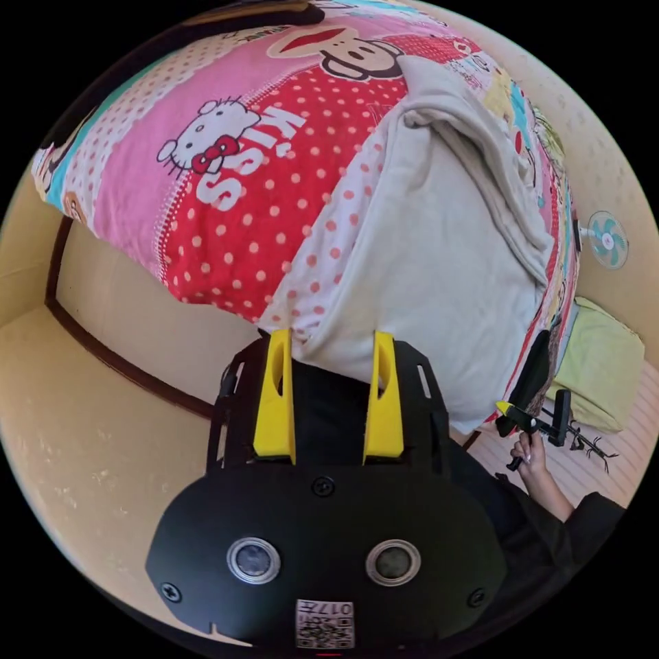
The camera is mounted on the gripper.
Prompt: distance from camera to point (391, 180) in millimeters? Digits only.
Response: 141

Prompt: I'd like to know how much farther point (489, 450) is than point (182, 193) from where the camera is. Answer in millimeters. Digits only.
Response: 1482

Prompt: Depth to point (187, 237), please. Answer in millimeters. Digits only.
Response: 114

